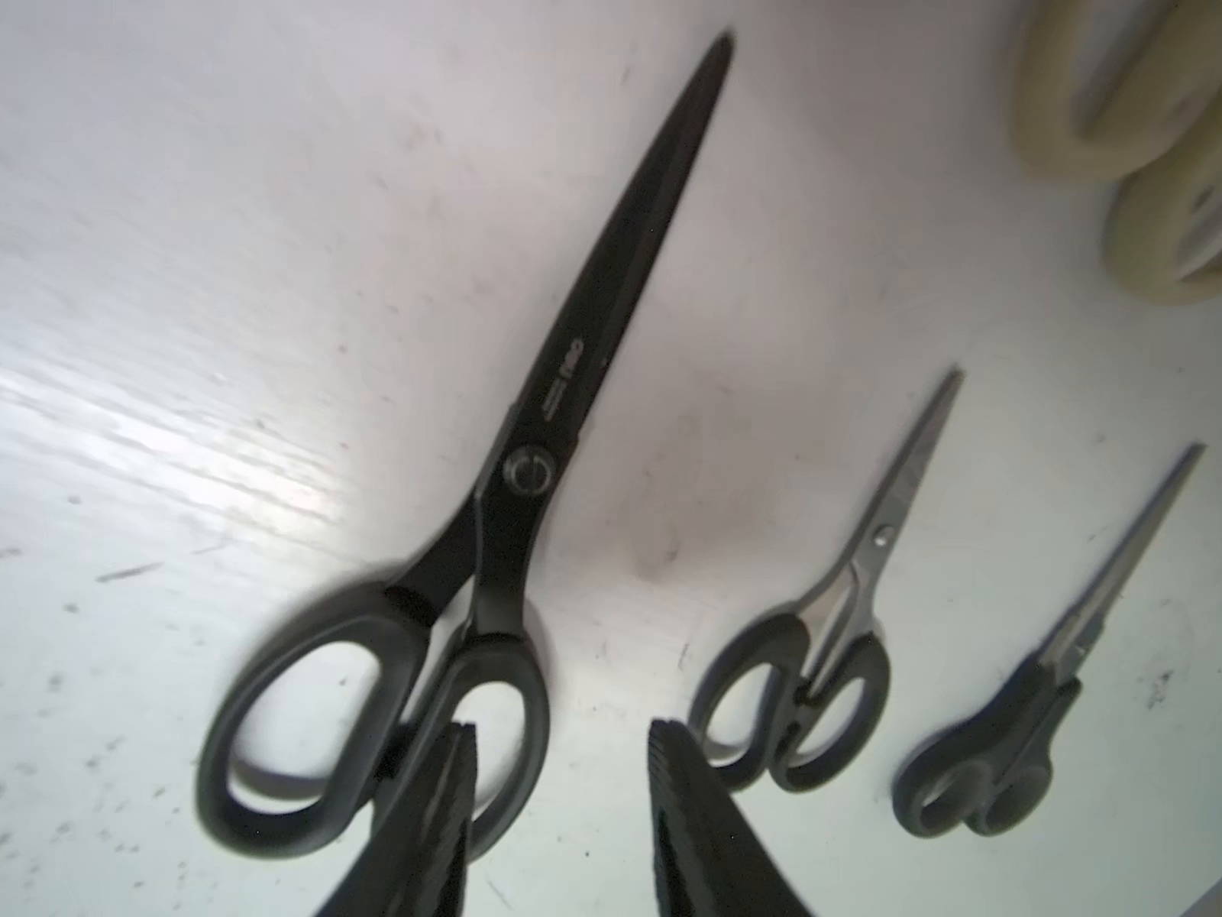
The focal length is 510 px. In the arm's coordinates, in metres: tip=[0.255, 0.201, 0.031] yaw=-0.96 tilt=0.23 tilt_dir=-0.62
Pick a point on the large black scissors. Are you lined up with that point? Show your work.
Large black scissors: pixel (562, 381)
Going straight down, the gripper lands at: (537, 670)
Gap right in the image ~ 0.005 m
Gap up in the image ~ 0.060 m
Image right, in the arm's axes = (cos(yaw), sin(yaw)) = (cos(-0.96), sin(-0.96)) = (0.574, -0.819)
Image up, in the arm's axes = (-sin(yaw), cos(yaw)) = (0.819, 0.574)
Move = gap right * image right + gap up * image up = 0.005 * (0.574, -0.819) + 0.060 * (0.819, 0.574) = (0.052, 0.030) m
New position = tip + move = (0.255, 0.201) + (0.052, 0.030) = (0.307, 0.231) m
Length of the move = sqrt(0.052**2 + 0.030**2) = 0.060 m
Lined up (within 0.02 m)? 0.060 >= 0.02, so no
